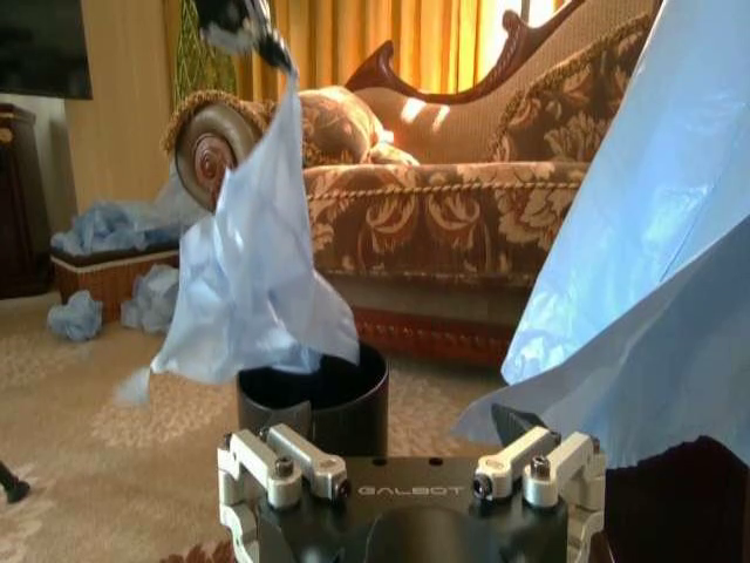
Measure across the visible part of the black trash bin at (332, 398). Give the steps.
Real size ≈ 19.5 cm
Edges: (238, 397), (386, 400)
Size in the image = √((386 − 238)² + (400 − 397)²) = 148 px
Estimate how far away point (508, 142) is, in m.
1.447
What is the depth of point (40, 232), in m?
2.011
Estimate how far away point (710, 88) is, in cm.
24.1
